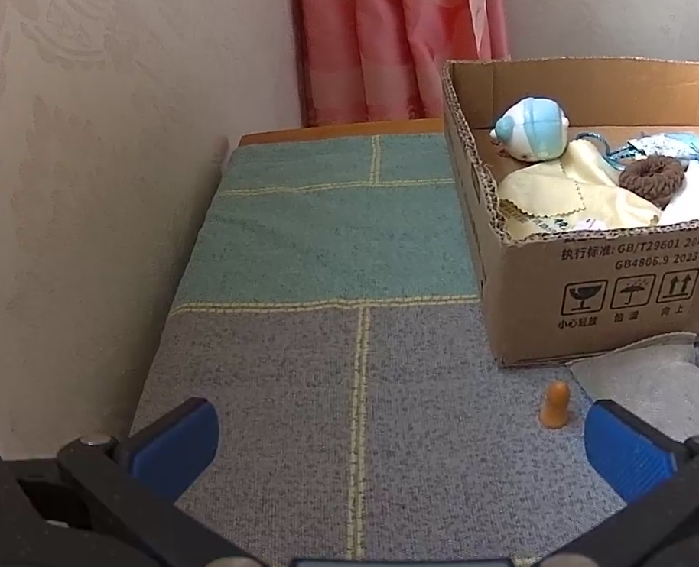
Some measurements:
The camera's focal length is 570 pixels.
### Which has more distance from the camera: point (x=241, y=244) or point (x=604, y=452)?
point (x=241, y=244)

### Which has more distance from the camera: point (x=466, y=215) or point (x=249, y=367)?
point (x=466, y=215)

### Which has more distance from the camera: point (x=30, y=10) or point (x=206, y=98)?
point (x=206, y=98)

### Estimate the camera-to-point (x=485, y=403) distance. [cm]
25.5

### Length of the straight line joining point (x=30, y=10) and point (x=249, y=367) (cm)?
20.6

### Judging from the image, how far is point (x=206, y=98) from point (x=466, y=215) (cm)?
24.4

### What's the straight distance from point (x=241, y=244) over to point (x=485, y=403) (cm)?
19.5

